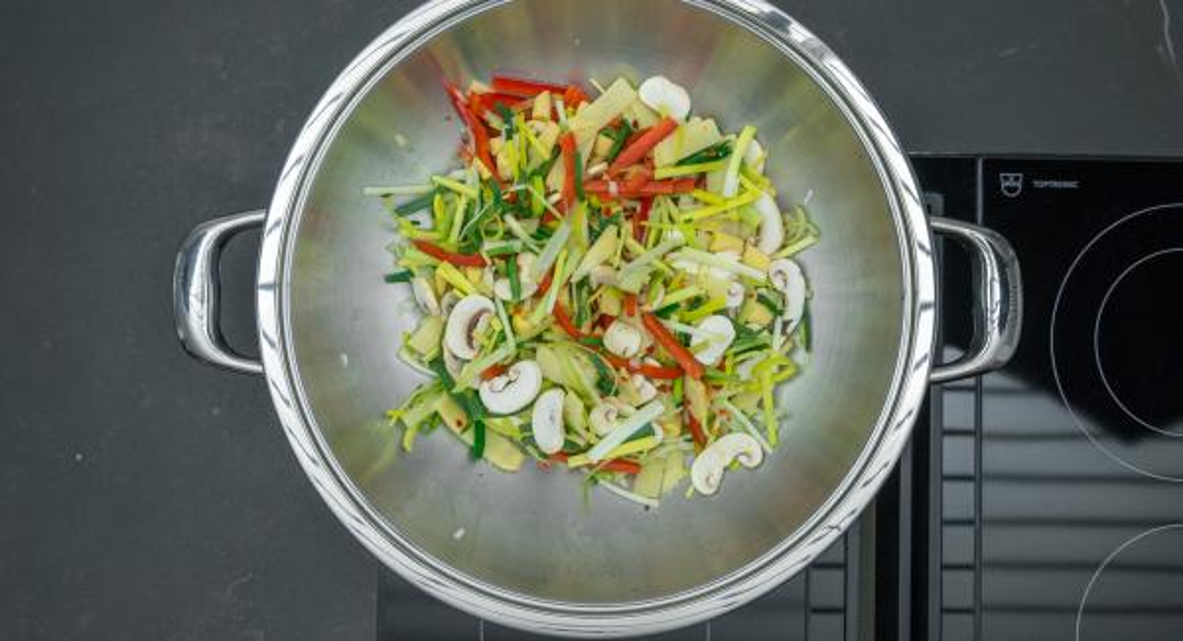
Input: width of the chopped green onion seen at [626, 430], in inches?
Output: 0.3 in
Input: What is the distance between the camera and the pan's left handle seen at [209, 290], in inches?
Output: 35.4 in
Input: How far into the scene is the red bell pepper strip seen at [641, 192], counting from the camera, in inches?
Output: 36.8 in
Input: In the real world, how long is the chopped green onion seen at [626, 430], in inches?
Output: 2.0 in
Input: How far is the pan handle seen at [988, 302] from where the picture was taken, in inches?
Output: 35.4 in
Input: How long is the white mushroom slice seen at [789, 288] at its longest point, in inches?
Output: 1.6 in
